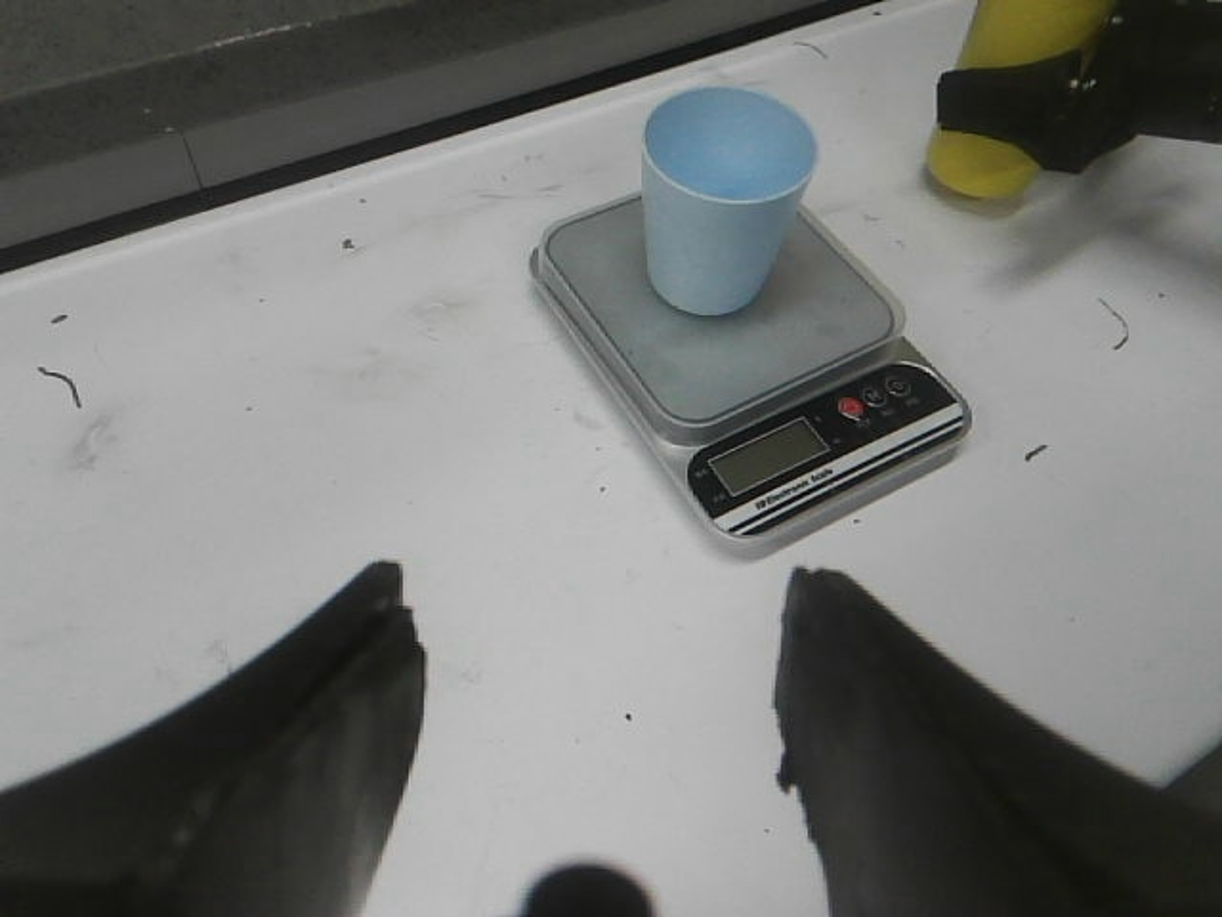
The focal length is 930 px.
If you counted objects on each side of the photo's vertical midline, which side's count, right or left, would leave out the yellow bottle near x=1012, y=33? left
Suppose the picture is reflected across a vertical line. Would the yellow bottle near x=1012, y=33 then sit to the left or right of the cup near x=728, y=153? left
